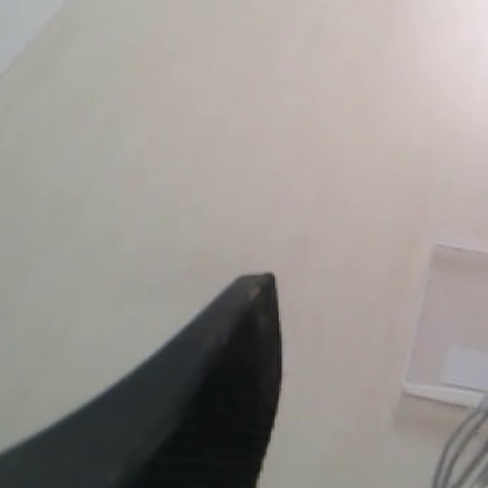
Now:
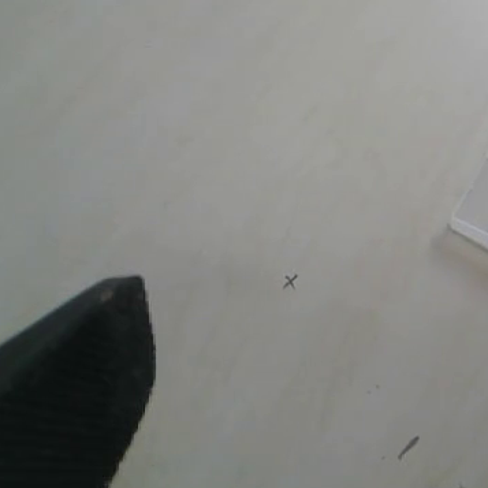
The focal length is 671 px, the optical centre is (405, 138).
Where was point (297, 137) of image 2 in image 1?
hidden
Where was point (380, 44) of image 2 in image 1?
[298, 239]
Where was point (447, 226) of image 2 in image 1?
[402, 391]
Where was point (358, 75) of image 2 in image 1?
[285, 275]
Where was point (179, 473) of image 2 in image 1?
out of view
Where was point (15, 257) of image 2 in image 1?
out of view
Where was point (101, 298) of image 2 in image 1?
on the gripper
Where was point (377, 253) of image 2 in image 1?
[343, 443]
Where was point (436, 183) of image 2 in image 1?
[381, 353]
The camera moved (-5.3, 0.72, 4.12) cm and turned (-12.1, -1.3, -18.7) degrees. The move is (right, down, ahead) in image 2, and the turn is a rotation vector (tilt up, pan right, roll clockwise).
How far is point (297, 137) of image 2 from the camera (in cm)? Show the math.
Same point in image 1: hidden, so can't triangulate
Depth: about 41.8 cm
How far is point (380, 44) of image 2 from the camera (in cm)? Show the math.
Same point in image 1: (298, 239)
Lens distortion: small
Without the rotation = (298, 239) rotated by (12.1, 1.3, 18.7) degrees = (310, 62)
Parallax in x = 310 - 380 = -70 px
Pixels from centre = 310 - 405 = -95 px
Depth = (focal length * move right - pixels from centre * move ahead) / parallax = (671 * (-5.3) - (-95) * 4.12) / (-70) = (-3556.3 - (-391.4)) / (-70) = -3164.9 / (-70) = 45.2 cm
